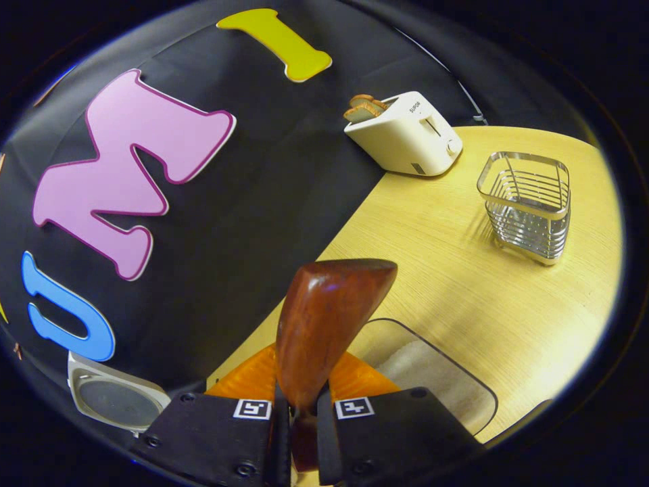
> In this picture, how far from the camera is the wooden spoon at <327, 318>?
65 mm
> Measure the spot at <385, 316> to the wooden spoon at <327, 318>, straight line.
263 mm
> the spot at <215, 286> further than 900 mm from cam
No
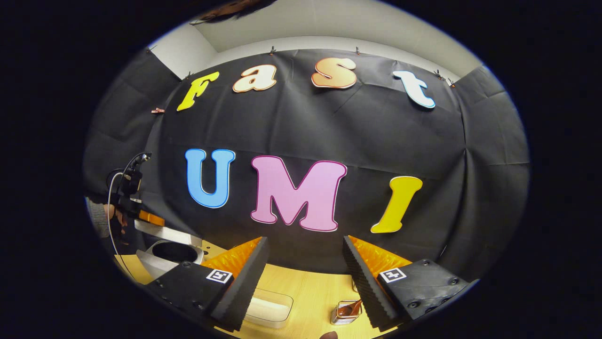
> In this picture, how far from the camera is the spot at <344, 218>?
539 mm
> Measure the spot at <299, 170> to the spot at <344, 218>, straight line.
269 mm
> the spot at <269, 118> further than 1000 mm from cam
No
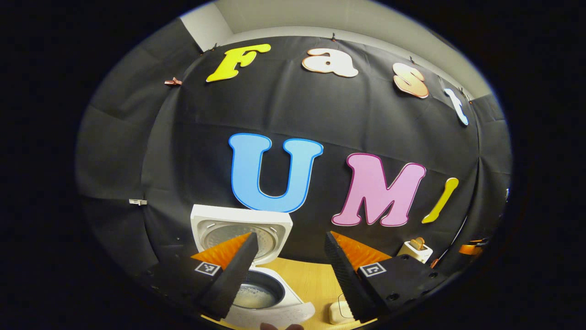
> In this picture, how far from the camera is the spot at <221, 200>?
546 mm
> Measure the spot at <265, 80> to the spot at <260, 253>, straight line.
711 mm
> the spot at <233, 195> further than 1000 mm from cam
No
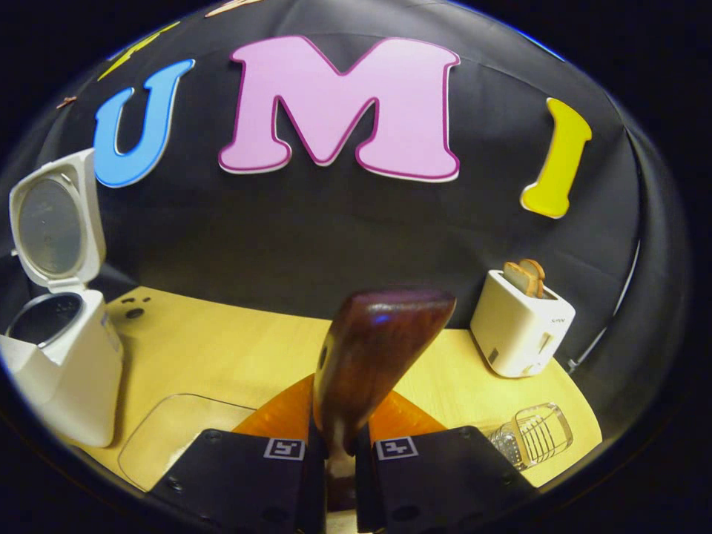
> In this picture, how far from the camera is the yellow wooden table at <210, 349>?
348 mm
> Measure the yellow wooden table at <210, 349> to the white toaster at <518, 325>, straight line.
529 mm
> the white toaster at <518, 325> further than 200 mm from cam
Yes
